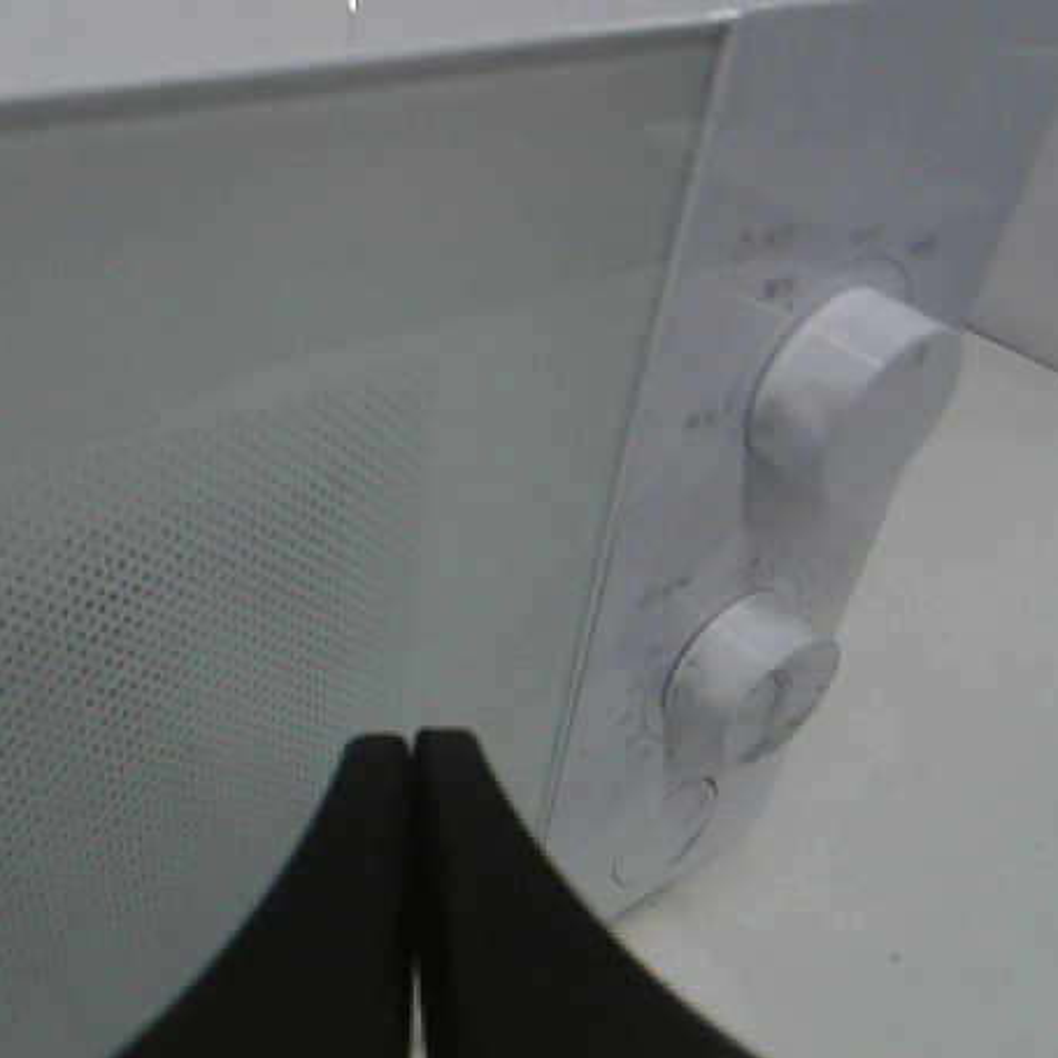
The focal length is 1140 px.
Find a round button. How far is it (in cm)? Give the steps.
Pixel: (854, 394)
Edges: (802, 482), (903, 304)
Size in pixels = √((903 - 802)² + (482 - 304)²) = 205 px
Actual size ≈ 3.1 cm
Distance from the camera = focal length × actual size / size in pixels = 1140 × 3.1 / 205 = 17.2 cm
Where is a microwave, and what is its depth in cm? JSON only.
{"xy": [187, 396], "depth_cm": 12.2}
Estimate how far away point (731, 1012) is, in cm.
29.1
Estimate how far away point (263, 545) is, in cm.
13.9
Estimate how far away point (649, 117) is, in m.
0.141
